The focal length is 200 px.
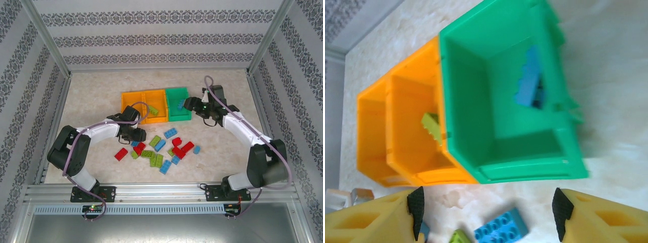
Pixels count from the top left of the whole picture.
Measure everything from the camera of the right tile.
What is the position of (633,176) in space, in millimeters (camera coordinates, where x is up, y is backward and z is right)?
(-47, -174, 130)

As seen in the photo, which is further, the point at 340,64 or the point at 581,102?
the point at 340,64

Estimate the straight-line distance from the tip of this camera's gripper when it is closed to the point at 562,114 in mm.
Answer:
82

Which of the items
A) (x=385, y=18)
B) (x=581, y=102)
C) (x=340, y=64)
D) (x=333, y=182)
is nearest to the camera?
(x=581, y=102)

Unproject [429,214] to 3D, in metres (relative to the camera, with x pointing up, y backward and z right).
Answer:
(-0.156, -0.339, -0.098)

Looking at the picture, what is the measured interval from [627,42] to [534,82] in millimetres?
92

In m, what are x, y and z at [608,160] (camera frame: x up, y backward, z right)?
(-0.035, -0.187, 0.116)

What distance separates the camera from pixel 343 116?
645 mm

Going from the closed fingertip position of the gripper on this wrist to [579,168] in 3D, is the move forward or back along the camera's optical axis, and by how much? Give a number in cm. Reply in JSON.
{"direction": "forward", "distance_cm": 7.3}

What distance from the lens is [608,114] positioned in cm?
18.9

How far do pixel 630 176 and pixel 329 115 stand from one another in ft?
2.738

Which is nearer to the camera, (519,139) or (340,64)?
(519,139)

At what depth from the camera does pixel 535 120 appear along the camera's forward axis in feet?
0.761

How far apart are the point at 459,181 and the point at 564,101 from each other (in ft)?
0.566

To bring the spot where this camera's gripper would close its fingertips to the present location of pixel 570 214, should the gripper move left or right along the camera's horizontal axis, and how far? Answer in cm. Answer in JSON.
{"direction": "right", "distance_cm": 3.2}

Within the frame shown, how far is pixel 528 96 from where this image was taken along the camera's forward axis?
0.204 meters

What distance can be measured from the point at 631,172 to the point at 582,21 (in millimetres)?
159

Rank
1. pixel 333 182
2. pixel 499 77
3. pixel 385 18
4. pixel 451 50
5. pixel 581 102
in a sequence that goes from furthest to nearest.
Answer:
1. pixel 333 182
2. pixel 385 18
3. pixel 499 77
4. pixel 451 50
5. pixel 581 102

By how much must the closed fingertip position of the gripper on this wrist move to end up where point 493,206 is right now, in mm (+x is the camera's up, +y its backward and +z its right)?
(-74, -168, 8)

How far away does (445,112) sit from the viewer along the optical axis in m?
0.211

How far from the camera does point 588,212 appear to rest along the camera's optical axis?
67 mm

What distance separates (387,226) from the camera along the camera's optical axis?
0.208 feet

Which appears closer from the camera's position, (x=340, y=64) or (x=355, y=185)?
(x=355, y=185)

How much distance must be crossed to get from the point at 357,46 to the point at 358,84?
0.134 metres

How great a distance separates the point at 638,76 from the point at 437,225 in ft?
1.104

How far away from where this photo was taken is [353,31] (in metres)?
0.599

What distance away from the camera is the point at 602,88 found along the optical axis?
0.194m
